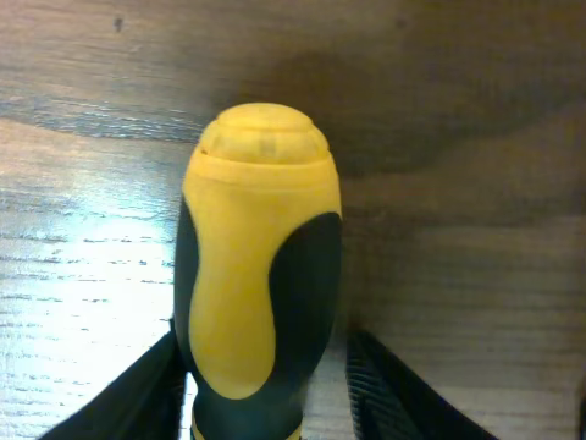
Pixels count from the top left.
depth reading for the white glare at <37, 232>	8.7 cm
